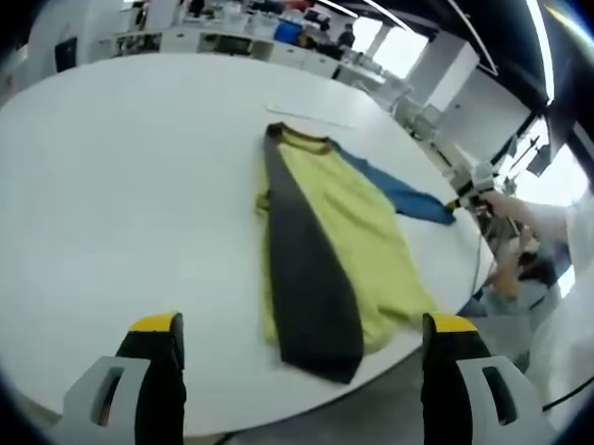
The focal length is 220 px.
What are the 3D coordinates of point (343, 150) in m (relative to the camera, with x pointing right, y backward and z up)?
(0.109, -0.481, 0.170)

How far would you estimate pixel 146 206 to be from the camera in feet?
0.75

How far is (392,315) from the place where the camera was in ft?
0.83

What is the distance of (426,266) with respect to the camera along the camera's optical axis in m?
0.36

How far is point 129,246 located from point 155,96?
423mm

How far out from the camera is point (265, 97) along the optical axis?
540 mm

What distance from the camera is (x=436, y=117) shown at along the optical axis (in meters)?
2.95

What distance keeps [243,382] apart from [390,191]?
45.4 centimetres

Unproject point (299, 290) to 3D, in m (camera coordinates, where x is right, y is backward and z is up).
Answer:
(0.002, -0.222, -0.072)

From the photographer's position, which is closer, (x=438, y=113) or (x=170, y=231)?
(x=170, y=231)

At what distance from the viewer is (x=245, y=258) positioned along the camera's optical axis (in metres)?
0.24

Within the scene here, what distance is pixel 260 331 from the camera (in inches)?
7.87

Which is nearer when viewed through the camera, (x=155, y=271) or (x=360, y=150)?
(x=155, y=271)

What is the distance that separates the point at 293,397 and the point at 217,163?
1.098 ft

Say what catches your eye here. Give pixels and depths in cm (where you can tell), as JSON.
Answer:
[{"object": "round white worktop", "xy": [109, 189]}, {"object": "garment", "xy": [338, 230], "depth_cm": 31.6}, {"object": "collar", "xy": [298, 136], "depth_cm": 43.5}, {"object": "sleeve", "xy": [394, 192], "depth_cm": 46.0}, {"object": "dark grey panel", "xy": [303, 271], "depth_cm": 23.7}]

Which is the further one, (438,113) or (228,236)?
(438,113)

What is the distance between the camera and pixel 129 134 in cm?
28.6

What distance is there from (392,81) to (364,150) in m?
2.28
